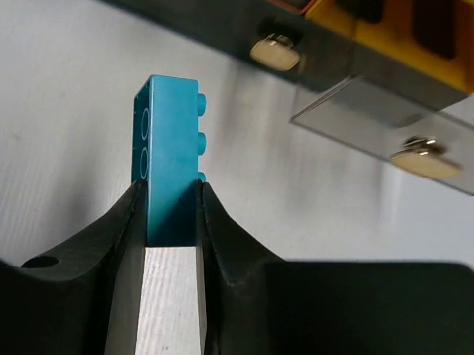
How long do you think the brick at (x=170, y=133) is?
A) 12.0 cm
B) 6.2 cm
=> B
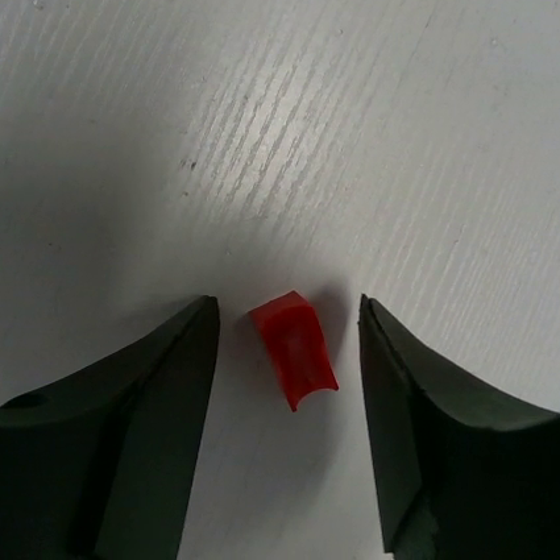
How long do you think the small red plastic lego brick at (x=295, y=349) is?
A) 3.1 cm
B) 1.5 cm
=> A
